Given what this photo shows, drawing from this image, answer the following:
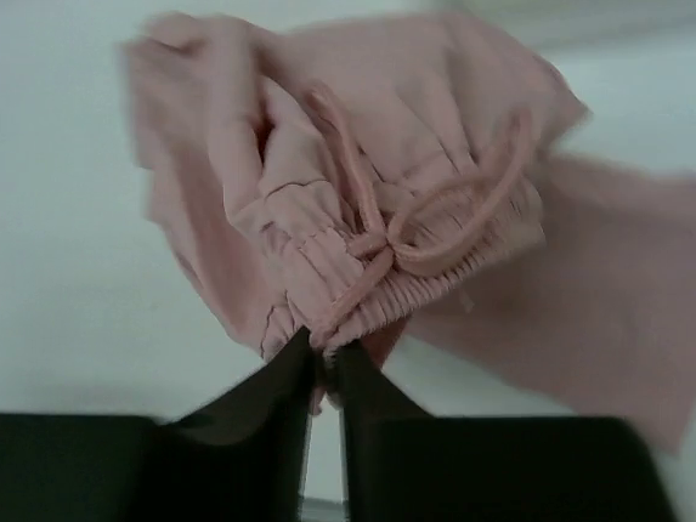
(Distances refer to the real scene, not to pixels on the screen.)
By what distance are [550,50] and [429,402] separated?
0.41 meters

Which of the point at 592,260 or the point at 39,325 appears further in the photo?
the point at 39,325

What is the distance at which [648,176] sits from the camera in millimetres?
377

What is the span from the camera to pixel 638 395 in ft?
1.24

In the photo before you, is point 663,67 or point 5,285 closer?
point 663,67

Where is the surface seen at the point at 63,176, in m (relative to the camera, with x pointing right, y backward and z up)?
(-0.357, -0.594, 0.106)

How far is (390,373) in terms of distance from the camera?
0.10 metres

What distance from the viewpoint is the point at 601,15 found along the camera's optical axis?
0.39m

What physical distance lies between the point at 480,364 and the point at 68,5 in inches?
24.92

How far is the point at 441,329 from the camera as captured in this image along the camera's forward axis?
0.43 metres

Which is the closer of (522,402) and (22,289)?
(522,402)

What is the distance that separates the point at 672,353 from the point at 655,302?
0.138ft

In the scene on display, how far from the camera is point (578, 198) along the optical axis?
1.288 ft

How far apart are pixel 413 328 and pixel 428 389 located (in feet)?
0.19

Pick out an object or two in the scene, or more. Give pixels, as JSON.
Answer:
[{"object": "gathered waistband", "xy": [443, 274]}, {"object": "looped drawstring", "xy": [443, 227]}]

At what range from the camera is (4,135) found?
63.0cm

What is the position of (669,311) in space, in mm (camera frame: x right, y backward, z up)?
(254, -372, -40)

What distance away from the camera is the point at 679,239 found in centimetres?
36.9
